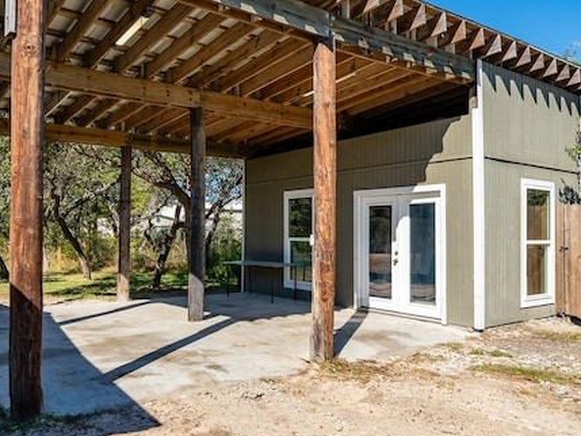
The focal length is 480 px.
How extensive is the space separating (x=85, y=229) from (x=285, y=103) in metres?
11.0

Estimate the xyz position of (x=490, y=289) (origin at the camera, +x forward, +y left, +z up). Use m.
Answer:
(6.06, -2.51, -0.89)

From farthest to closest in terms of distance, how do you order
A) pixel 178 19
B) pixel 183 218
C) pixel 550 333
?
1. pixel 183 218
2. pixel 550 333
3. pixel 178 19

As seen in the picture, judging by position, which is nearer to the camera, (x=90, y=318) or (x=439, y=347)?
(x=439, y=347)

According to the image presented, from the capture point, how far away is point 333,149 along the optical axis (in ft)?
15.0

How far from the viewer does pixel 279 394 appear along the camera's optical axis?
362 centimetres

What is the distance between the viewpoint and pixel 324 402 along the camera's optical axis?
3464 millimetres

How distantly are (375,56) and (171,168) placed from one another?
25.1 feet

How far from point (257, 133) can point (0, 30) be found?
480 centimetres

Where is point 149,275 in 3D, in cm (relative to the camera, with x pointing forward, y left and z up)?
(1439, 420, -172)

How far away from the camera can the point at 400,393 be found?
368cm

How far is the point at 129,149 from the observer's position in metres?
8.74

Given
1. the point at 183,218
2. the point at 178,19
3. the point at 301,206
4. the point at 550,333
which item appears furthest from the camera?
the point at 183,218

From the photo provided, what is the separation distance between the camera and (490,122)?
20.4 ft

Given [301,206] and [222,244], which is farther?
[222,244]

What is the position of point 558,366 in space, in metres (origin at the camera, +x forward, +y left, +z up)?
(4.55, -2.53, -1.40)

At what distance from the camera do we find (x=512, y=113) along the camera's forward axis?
6529 mm

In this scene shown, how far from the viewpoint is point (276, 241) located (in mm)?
9409

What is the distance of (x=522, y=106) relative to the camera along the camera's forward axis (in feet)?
21.9

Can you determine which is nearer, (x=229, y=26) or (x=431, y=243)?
(x=229, y=26)

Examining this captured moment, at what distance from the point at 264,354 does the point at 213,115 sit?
458 centimetres

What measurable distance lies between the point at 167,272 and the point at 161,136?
271 inches

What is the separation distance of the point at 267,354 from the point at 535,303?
4.05 meters
